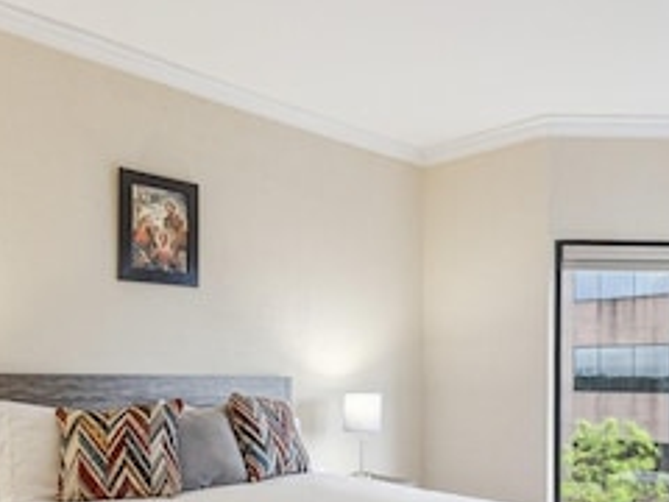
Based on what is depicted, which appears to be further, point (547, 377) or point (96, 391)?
point (547, 377)

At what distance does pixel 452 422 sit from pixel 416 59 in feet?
7.48

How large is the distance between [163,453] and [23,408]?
0.57 m

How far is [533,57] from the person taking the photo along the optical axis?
147 inches

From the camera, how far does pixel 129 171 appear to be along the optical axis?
3.69 m

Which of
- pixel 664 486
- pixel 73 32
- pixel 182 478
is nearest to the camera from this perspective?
pixel 182 478

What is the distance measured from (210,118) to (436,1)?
4.57ft

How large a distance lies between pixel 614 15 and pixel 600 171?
139 centimetres

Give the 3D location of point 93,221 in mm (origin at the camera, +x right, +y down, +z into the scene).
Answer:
(-1075, -95, 3537)

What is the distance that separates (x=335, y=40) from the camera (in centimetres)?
361

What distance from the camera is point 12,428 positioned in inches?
113

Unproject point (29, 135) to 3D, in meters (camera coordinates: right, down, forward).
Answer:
(-1.27, -0.45, 3.40)

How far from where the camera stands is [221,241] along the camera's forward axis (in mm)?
4037

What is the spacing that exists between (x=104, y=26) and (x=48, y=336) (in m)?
1.35

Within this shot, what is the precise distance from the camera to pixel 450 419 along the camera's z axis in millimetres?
4778

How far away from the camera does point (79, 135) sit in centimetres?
356

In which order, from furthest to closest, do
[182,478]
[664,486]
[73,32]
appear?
1. [664,486]
2. [73,32]
3. [182,478]

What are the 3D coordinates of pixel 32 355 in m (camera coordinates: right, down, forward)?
(-1.28, 0.47, 3.24)

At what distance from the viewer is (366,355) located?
4.66 meters

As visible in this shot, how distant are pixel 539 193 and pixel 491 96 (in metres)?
0.70

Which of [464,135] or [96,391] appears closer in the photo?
[96,391]

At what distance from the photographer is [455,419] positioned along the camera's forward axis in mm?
4745

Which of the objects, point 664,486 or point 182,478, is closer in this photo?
point 182,478
